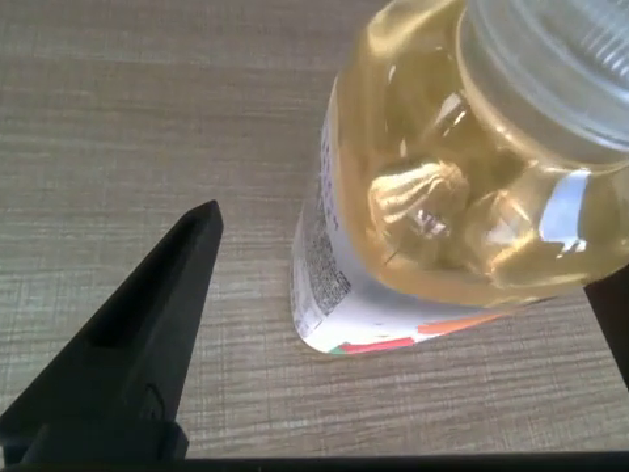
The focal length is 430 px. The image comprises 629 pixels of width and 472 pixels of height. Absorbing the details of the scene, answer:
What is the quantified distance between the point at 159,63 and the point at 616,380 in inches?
11.84

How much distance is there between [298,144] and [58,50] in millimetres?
134

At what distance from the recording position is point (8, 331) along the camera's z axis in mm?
178

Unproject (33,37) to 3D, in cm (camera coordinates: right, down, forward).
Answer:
(-14.6, -10.4, 23.2)

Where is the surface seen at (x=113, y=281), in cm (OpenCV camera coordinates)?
(-8.8, 2.0, 19.3)

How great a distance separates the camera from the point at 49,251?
0.193 m

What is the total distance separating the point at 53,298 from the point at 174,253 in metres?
0.119

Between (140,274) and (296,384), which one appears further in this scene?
(296,384)

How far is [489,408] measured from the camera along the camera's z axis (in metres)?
0.195

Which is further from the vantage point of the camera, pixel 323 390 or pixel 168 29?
pixel 168 29

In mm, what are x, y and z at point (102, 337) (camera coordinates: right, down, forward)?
(-37, 18, 78)

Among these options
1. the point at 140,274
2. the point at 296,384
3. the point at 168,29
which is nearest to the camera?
the point at 140,274

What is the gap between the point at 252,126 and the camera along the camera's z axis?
235 mm

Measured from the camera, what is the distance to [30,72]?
226 mm

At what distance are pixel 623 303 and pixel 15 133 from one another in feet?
0.831

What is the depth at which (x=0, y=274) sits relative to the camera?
0.611ft

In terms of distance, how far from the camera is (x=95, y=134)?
0.220 m

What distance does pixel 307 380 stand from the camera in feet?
0.622

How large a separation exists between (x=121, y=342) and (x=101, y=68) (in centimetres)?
20.4

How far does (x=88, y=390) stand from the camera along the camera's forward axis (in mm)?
68

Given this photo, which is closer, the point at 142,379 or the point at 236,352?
the point at 142,379

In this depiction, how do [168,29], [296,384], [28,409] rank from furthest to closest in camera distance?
1. [168,29]
2. [296,384]
3. [28,409]

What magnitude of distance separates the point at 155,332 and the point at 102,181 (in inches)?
6.15
